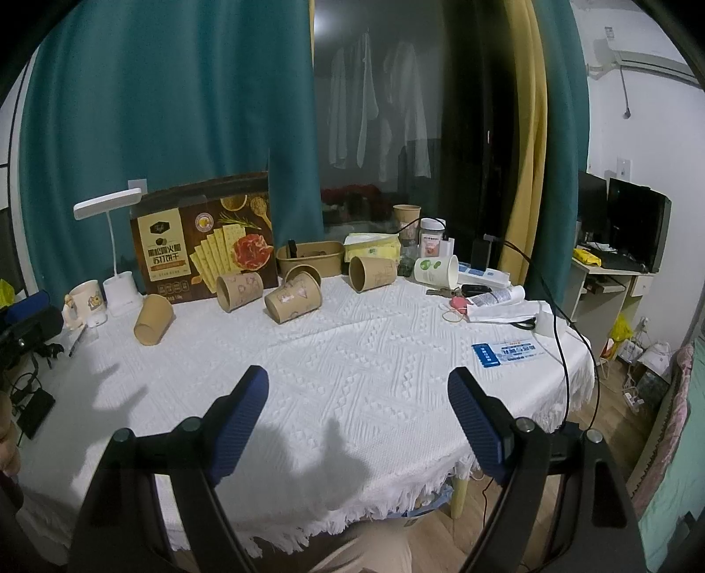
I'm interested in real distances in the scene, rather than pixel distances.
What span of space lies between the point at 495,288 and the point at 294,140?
1.811ft

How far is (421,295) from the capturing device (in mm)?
535

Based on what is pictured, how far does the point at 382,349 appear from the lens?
1.284 ft

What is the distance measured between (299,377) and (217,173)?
1.768 feet

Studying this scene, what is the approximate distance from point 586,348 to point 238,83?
0.92m

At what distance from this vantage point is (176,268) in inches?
19.45

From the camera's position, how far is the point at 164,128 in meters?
0.42

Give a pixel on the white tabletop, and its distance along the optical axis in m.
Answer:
(353, 366), 0.359 m

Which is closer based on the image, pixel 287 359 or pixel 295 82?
pixel 287 359

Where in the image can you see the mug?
(84,302)

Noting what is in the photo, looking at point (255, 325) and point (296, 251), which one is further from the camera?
point (296, 251)

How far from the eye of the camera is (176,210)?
0.45 m

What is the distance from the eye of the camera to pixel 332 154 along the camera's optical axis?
89.1cm

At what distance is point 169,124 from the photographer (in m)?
0.43

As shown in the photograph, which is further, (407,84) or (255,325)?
(407,84)

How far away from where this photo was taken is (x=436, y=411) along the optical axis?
281mm

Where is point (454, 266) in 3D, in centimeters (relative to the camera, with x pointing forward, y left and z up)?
(54.2, -20.6, 5.9)

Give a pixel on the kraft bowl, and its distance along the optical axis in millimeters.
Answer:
(332, 265), 625 millimeters

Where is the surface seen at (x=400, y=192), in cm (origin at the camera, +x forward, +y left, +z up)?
(123.6, -21.3, 49.9)

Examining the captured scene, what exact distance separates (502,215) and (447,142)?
0.45 meters
